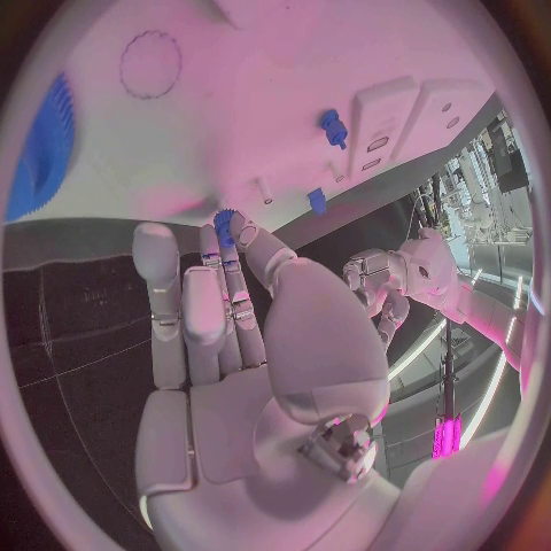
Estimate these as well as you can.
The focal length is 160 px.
Q: Check whether the distance from the camera to the spot at x=263, y=161 is below 210 millimeters. (yes/no)
A: Yes.
Q: Tell me the distance from the viewpoint to the spot at x=333, y=152. I need it in millimeters.
A: 118 millimeters.
Q: How far off is the spot at x=352, y=188 from whoever took this picture? I need it in millimeters.
A: 221 millimeters.
Q: Which one's further back, the spot at x=229, y=140 or the spot at x=386, y=264?
A: The spot at x=386, y=264.
Q: Where along the depth axis is the spot at x=191, y=231, counting from the camera? I need it in millimeters.
A: 154 millimeters.
Q: What distance is the spot at x=383, y=158 from the camera at? I need it in millimeters.
A: 134 millimeters.
